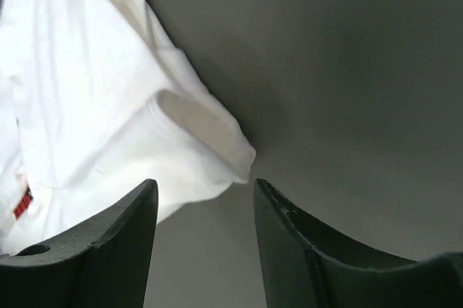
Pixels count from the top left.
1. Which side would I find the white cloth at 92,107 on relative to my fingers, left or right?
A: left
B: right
A
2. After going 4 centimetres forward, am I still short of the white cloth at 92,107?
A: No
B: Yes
B
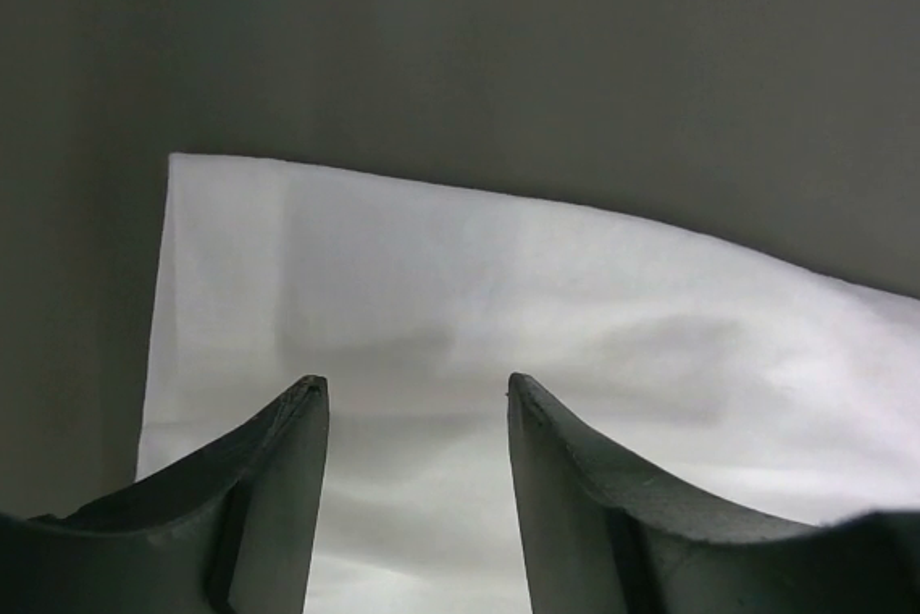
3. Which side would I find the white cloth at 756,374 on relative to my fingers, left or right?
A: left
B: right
B
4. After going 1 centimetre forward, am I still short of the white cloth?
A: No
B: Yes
B
